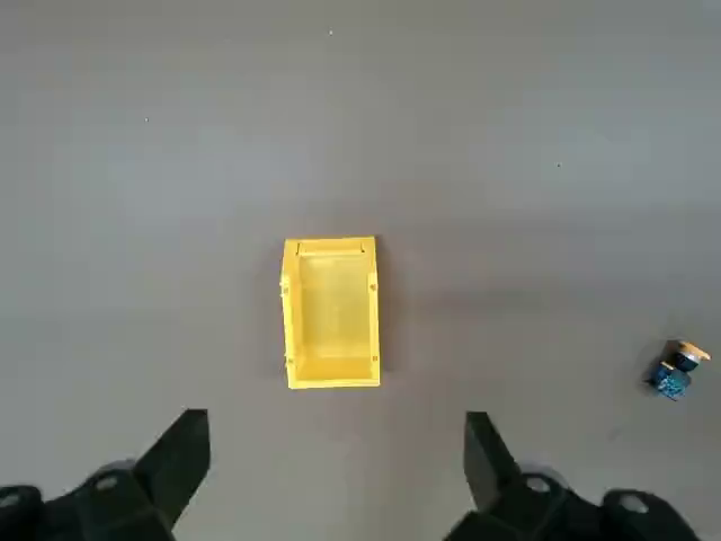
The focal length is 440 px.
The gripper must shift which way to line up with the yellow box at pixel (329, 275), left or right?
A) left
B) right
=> A
